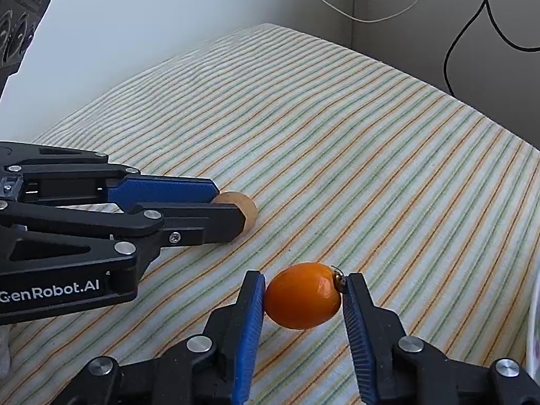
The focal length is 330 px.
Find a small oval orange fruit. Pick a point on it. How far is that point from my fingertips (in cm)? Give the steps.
Where the fingertips would meet: pixel (302, 290), depth ~ 12.9 cm
Small oval orange fruit: pixel (302, 295), depth ~ 10.8 cm
Ahead = object depth - fingertip depth = 10.8 - 12.9 = -2.1 cm
Right of the fingertips ~ 0.0 cm
Down from the fingertips ~ -0.4 cm
Distance = sqrt(ahead**2 + right**2 + down**2) = sqrt((-2.1)**2 + 0.0**2 + (-0.4)**2) = 2.1 cm
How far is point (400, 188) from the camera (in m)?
0.185
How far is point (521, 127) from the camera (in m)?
0.384
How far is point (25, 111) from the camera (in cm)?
23.2
